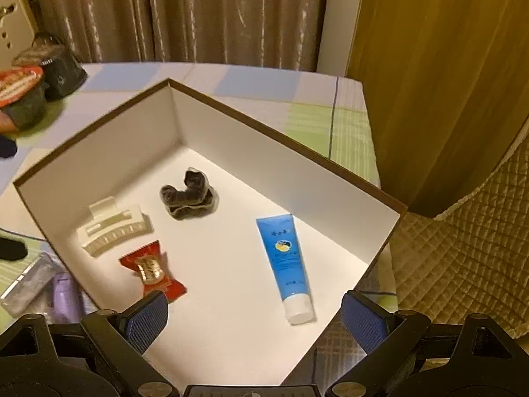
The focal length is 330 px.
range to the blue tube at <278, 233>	393mm.
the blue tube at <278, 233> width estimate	33mm.
